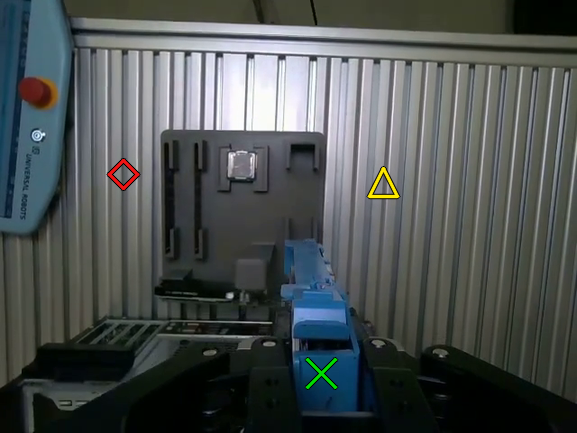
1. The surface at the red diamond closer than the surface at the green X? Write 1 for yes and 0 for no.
0
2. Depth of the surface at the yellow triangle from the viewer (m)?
0.453 meters
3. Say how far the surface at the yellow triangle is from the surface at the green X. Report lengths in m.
0.367 meters
